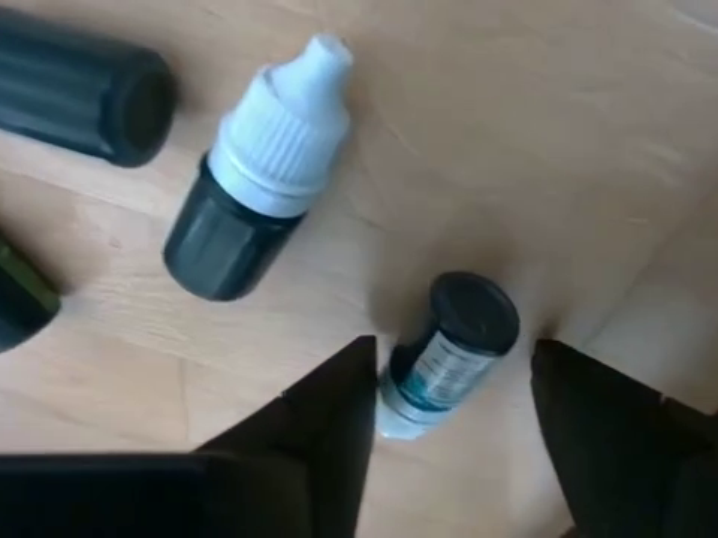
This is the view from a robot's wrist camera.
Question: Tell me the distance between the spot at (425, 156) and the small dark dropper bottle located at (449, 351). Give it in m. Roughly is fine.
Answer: 0.04 m

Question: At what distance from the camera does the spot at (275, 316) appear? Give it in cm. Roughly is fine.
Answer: 13 cm

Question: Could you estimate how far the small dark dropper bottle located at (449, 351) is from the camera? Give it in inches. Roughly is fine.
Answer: 3 in

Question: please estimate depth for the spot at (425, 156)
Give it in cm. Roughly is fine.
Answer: 8 cm

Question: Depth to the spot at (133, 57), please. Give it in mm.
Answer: 79 mm

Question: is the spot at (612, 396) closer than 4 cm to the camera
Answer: No

